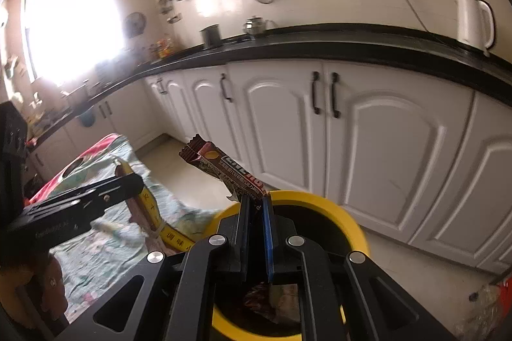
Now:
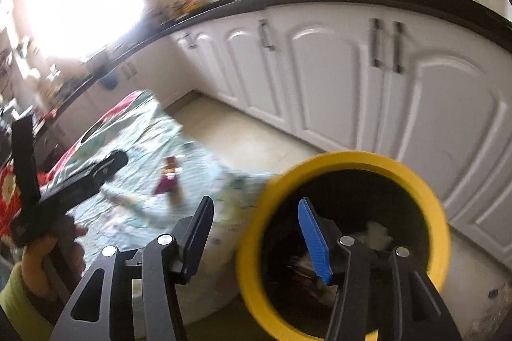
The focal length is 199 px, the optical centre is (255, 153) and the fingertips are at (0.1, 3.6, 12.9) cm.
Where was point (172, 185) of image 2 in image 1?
[144, 216]
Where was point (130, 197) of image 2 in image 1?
[110, 225]
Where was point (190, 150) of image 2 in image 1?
[156, 191]
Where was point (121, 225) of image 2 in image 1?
[103, 246]
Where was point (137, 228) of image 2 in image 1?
[116, 248]
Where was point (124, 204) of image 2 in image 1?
[104, 231]
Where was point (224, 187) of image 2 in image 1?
[179, 219]
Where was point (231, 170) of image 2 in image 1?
[186, 207]
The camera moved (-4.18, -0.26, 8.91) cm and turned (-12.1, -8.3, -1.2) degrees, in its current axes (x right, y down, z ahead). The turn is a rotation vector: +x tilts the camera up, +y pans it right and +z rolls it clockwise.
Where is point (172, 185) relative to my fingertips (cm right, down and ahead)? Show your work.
Match in image 1: (144, 216)
Lens distortion: too large to triangulate
Estimated depth: about 23.6 cm
Right of the camera: about -10.6 cm
Down from the camera: about 4.1 cm
Offset = (right, down, depth) - fingertips = (-10.6, 4.1, 23.6) - (0.1, 3.6, 12.9) = (-10.7, 0.5, 10.7) cm
Between the fingers? no
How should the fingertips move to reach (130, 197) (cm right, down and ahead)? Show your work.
Match in image 1: (110, 225)
Lens distortion: too large to triangulate
Estimated depth: about 25.5 cm
Right of the camera: about -19.2 cm
Down from the camera: about 6.9 cm
Offset = (right, down, depth) - fingertips = (-19.2, 6.9, 25.5) - (0.1, 3.6, 12.9) = (-19.3, 3.3, 12.6) cm
Between the fingers? no
